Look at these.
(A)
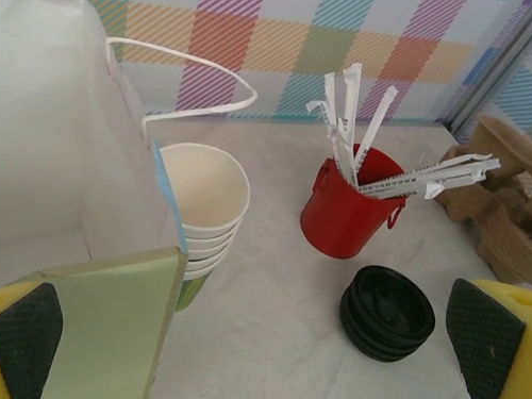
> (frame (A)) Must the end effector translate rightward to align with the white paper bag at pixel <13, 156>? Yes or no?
no
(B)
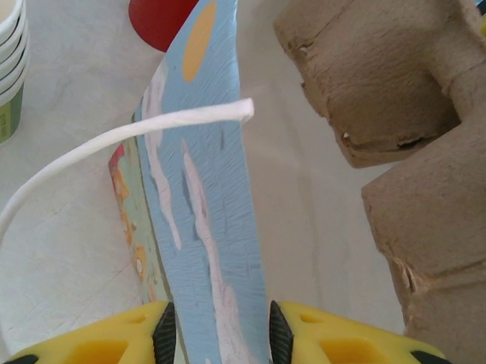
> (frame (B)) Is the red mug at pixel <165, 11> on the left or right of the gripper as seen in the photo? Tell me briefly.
Confirmed: left.
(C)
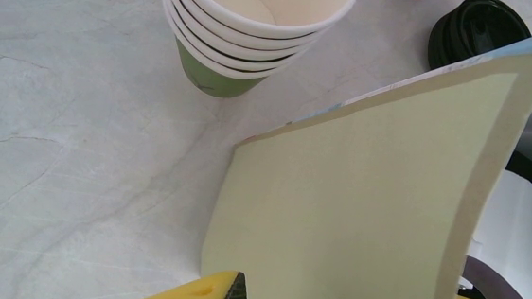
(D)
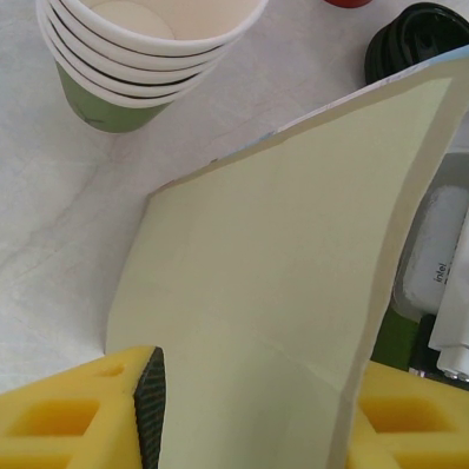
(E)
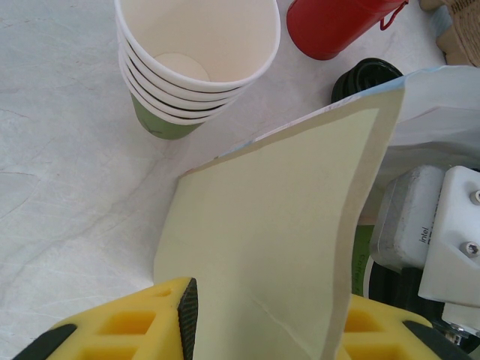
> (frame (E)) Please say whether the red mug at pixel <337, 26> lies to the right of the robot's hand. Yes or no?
yes
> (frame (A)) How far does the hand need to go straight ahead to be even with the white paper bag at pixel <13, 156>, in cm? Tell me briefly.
The white paper bag at pixel <13, 156>: 23.9cm.
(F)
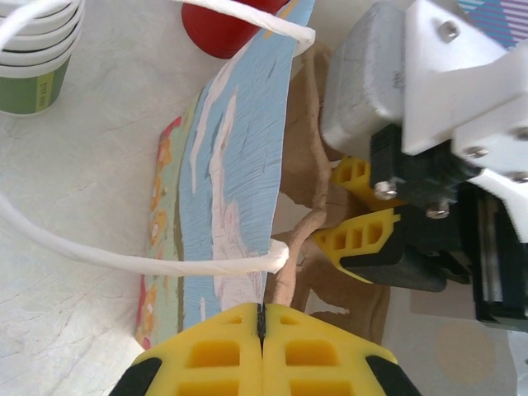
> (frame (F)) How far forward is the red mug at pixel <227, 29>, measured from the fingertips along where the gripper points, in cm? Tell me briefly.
The red mug at pixel <227, 29>: 34.5cm.
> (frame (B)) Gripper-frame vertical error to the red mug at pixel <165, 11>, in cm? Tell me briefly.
Approximately 8.9cm up.
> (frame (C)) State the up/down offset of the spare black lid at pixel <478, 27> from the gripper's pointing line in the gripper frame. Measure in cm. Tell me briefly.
I'd say 2.2cm up.
